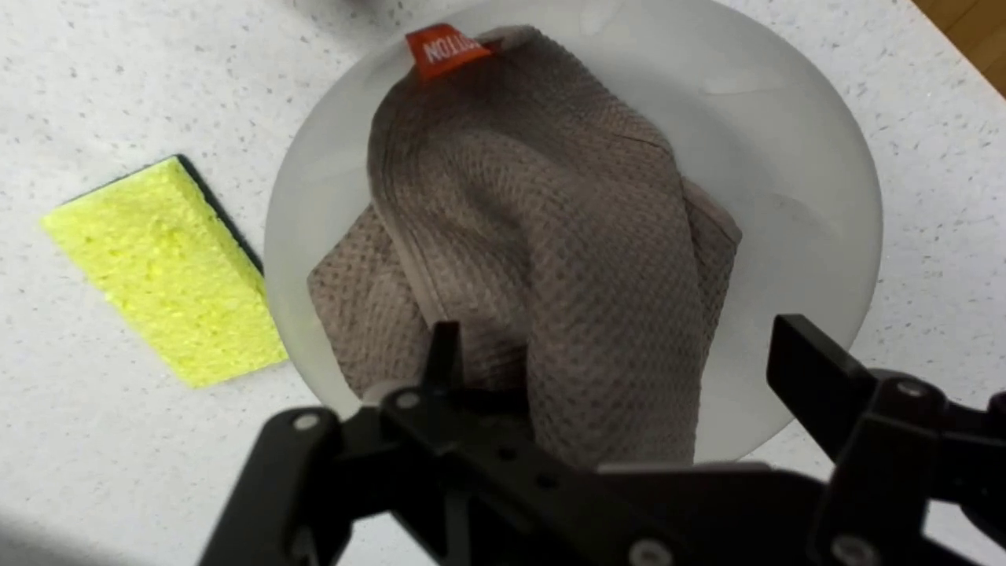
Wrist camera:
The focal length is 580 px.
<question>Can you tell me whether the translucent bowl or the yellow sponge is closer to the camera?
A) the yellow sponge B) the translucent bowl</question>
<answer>B</answer>
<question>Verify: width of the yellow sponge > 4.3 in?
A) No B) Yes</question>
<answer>A</answer>
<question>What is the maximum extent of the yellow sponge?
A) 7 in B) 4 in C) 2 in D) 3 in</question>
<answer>B</answer>
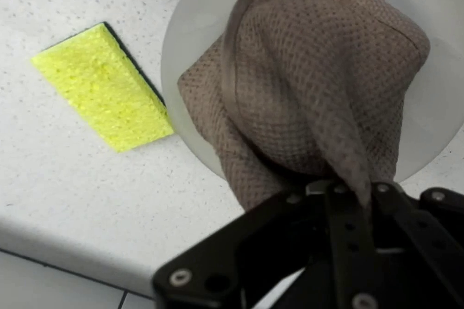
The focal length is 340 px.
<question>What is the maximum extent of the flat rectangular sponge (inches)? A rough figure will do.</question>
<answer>4 in</answer>
